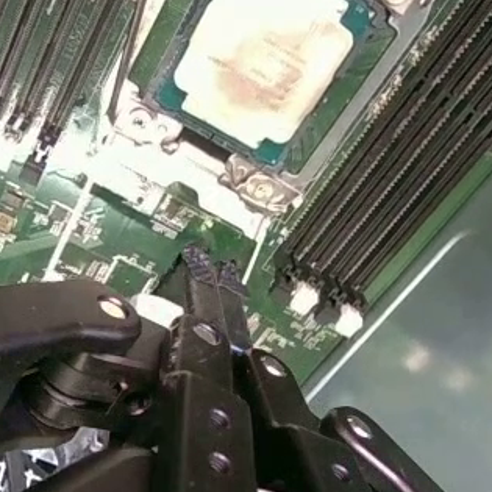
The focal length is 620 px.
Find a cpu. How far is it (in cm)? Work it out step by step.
Location: (261, 50)
Edge pixels: (201, 16), (325, 90)
Span in the image = √((325 − 201)² + (90 − 16)²) = 144 px
Real span ≈ 4.3 cm
Depth = focal length × real span / span in the image = 620 × 4.3 / 144 = 18.5 cm
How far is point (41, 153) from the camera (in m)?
0.20
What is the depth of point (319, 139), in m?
0.20
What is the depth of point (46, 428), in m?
0.11
